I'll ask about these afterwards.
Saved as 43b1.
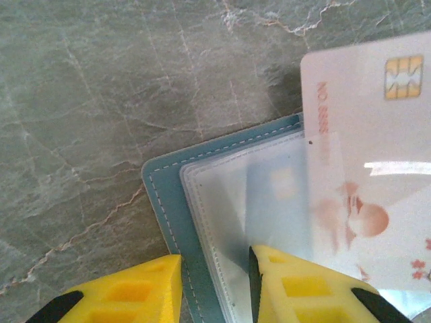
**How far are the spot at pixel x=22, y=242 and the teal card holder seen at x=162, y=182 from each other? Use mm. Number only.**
49

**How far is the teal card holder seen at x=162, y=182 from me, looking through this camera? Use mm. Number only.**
90

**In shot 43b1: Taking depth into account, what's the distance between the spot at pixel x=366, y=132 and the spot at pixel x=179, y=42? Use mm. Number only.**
65

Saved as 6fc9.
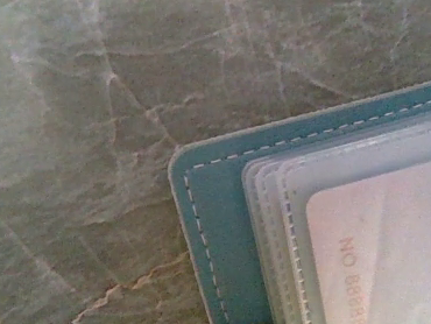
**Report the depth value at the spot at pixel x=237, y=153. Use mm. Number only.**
84

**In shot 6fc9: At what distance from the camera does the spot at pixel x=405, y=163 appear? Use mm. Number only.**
77

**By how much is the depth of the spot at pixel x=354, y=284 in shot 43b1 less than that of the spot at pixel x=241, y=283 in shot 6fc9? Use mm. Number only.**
22

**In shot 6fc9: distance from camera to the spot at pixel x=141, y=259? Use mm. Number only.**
86

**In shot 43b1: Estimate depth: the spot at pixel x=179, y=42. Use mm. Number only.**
84

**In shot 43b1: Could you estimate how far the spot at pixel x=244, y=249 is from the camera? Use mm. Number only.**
95

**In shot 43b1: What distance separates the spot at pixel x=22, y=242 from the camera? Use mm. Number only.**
85

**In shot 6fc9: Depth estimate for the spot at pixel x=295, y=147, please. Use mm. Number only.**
83

